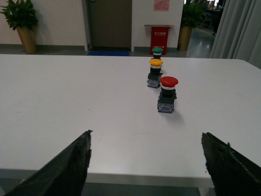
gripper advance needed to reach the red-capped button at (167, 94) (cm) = 22.5
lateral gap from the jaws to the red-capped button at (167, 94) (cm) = right: 6.8
